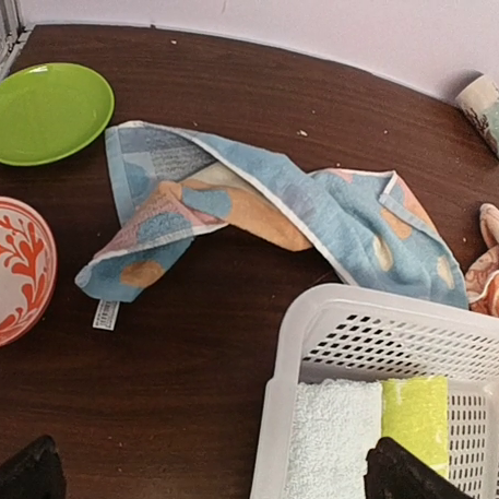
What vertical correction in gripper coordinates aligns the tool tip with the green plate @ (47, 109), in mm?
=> up: 105
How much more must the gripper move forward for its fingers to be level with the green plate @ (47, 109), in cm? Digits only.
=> 31.0
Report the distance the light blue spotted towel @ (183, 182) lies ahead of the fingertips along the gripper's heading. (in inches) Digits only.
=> 10.4
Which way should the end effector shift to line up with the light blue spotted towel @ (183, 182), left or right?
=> left
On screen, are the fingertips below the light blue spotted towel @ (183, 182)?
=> yes
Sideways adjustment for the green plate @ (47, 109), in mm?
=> left: 176
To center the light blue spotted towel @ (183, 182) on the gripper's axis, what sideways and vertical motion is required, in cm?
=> left: 2.8, up: 2.8
